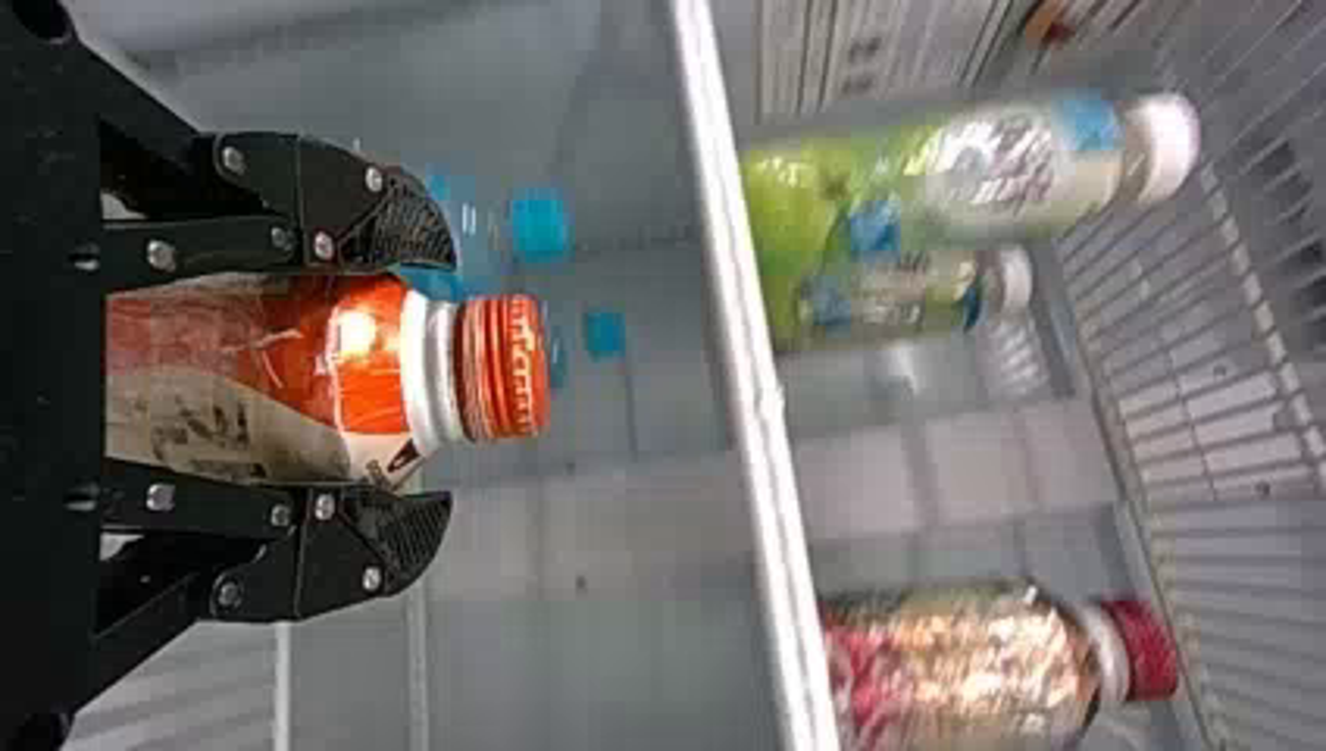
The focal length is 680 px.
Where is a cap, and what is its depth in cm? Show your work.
Location: (508, 367)
Opposite edges: (454, 370), (545, 363)
Apparent size = sqrt((545 - 454)^2 + (370 - 363)^2) = 91 px
Physical size ≈ 2.1 cm
Distance from the camera = focal length * physical size / apparent size = 680 * 2.1 / 91 = 15.7 cm
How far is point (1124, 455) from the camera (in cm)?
51.0
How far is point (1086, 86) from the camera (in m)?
0.45
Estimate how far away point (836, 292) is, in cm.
40.3
